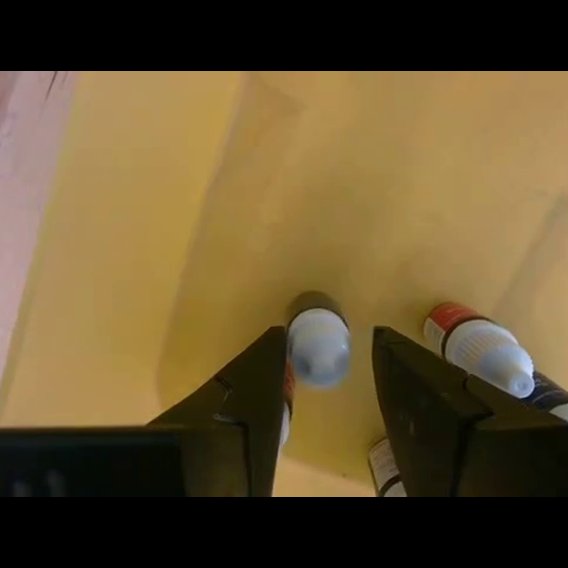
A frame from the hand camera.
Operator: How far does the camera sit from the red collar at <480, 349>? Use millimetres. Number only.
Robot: 92
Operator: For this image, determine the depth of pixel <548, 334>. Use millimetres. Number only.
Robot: 129
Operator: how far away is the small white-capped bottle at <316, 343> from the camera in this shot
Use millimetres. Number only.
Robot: 98
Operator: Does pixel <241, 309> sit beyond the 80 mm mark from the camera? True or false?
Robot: true
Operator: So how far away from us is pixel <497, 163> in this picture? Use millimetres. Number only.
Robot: 122
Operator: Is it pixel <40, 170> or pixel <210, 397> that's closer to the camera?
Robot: pixel <210, 397>
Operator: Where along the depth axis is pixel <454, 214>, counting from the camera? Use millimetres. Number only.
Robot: 125
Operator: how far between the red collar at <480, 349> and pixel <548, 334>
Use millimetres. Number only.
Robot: 57
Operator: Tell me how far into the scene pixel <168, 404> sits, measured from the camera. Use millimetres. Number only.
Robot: 141
